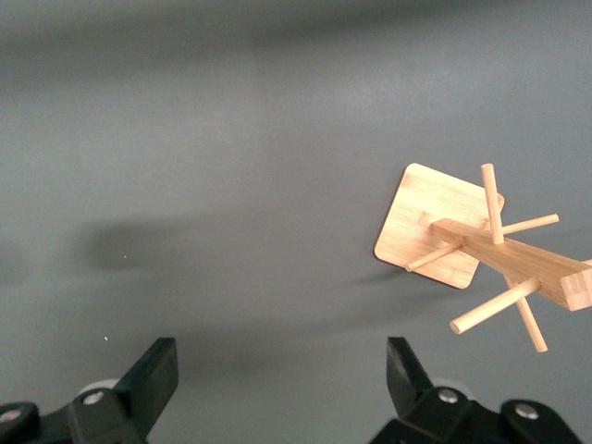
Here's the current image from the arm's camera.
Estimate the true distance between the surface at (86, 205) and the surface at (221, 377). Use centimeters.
Somewhere around 38.5 cm.

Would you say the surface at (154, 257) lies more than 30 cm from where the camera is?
yep

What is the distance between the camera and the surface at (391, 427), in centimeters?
It's roughly 8.5 cm from the lens.

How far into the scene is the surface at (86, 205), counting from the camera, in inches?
Its depth is about 24.4 in.

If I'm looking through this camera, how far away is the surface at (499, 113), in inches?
It's roughly 21.8 in from the lens.

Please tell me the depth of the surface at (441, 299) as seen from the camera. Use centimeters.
Depth: 59.1 cm.

